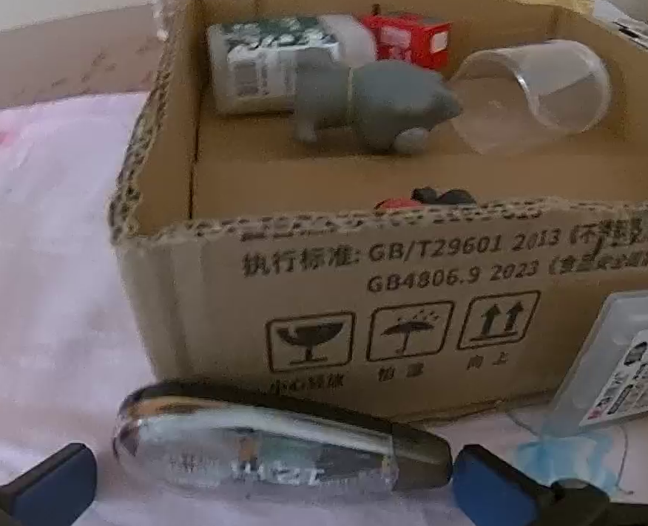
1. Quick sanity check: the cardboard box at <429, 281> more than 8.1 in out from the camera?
no
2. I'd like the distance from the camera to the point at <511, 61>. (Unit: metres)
It's about 0.228 m away.
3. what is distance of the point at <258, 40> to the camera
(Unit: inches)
Roughly 10.1 in from the viewpoint.
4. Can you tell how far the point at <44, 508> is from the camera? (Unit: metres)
The camera is 0.094 m from the point at <44, 508>.
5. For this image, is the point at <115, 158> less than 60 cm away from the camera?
yes
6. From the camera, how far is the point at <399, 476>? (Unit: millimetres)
Approximately 125 mm.
